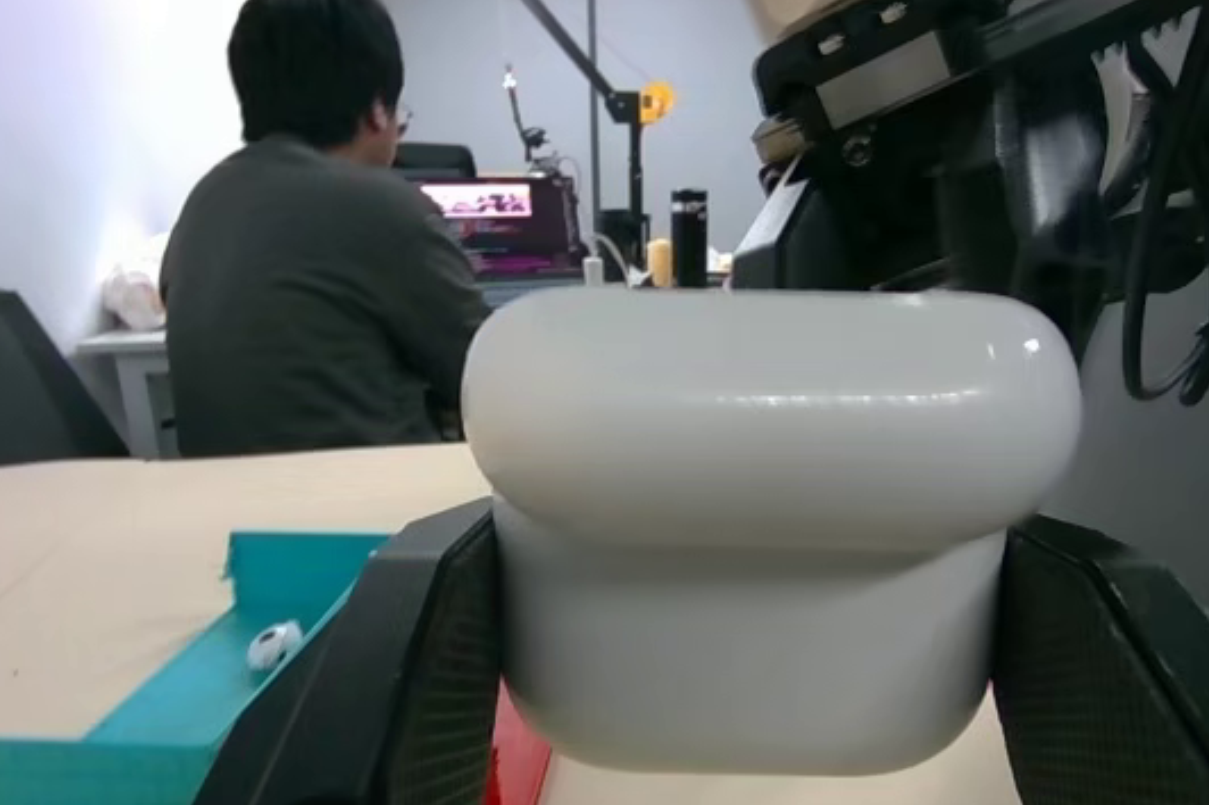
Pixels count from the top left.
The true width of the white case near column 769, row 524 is 1.9 inches.
